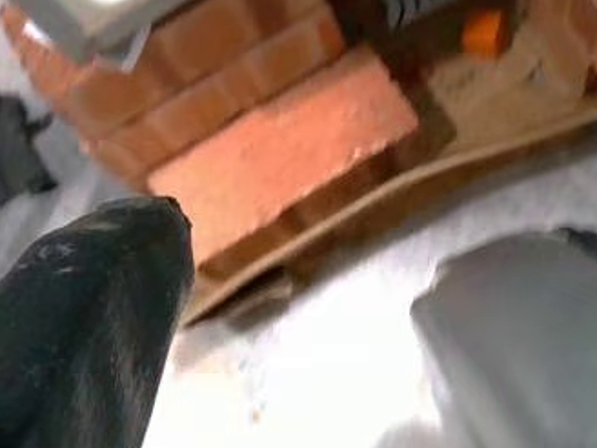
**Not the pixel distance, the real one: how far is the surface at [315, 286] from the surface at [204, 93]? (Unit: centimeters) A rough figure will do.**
17 centimetres or so.

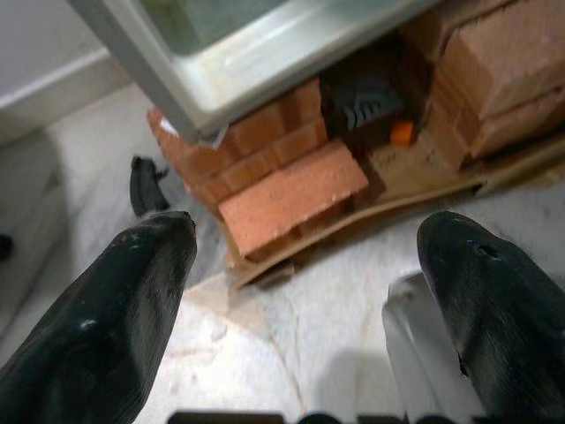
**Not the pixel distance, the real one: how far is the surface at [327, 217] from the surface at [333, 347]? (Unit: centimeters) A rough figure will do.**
18 centimetres or so.

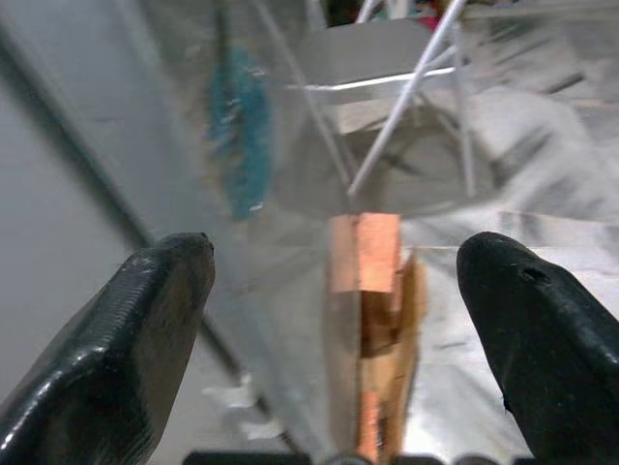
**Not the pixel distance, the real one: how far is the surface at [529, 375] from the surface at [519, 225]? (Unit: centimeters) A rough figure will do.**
109 centimetres or so.

